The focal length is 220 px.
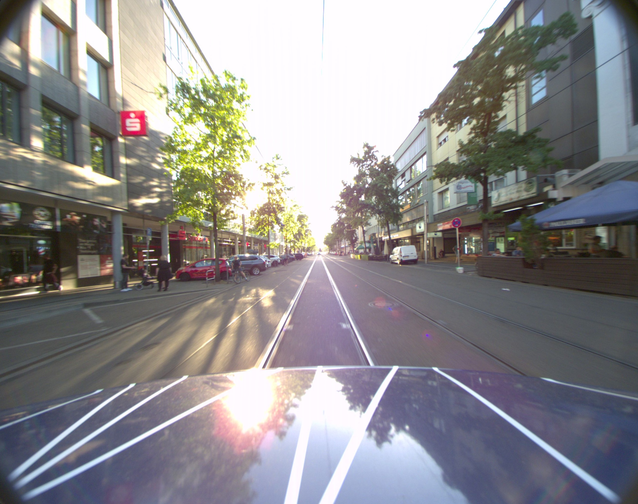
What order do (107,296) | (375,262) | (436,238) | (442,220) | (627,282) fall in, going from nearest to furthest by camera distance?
(627,282) < (107,296) < (442,220) < (436,238) < (375,262)

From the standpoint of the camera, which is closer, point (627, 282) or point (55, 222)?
point (627, 282)

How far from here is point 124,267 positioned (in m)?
10.3

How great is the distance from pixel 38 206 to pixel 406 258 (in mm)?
23413

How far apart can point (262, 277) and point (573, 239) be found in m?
18.4

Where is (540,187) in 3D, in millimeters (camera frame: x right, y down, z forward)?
(12964, -3923, 13196)

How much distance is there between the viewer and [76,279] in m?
11.9

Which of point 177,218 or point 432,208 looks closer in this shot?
point 177,218

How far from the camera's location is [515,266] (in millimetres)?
8954

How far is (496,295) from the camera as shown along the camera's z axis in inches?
290

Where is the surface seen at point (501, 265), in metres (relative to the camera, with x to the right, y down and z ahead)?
(7.78, 0.47, 9.63)

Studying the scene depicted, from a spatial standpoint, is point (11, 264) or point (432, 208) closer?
point (11, 264)

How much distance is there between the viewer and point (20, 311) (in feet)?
23.9

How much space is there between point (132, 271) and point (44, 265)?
3909mm

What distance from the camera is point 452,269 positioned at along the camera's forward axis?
15.5m

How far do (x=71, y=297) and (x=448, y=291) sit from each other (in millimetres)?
15402

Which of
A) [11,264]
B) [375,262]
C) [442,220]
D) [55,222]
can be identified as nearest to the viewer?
[55,222]

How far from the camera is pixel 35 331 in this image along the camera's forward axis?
18.2ft

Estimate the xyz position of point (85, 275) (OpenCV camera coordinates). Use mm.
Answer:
(-13028, 1190, 12427)

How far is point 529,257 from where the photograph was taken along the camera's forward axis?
26.7ft

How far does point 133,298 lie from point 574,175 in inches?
805

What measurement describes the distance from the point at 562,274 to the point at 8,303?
20.3 m

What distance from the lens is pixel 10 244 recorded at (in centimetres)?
1103
